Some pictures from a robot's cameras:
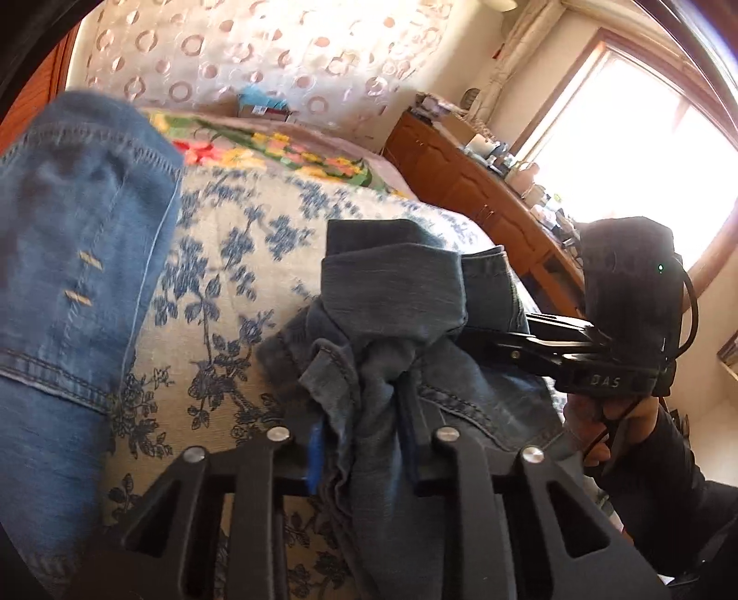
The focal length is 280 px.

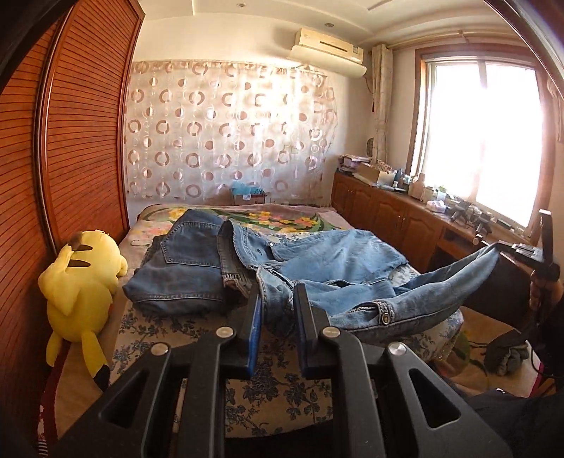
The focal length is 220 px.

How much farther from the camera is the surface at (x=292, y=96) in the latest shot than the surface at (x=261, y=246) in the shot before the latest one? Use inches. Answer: 67 inches
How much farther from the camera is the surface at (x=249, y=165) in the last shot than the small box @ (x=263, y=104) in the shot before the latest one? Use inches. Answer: 33 inches
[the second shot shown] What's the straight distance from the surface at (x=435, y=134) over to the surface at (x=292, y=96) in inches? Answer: 60 inches
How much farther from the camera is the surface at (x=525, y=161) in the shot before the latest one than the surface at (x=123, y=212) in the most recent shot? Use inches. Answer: 17 inches
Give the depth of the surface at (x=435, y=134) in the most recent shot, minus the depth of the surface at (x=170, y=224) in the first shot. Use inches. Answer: 57 inches
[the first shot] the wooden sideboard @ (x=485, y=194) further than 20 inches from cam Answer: yes
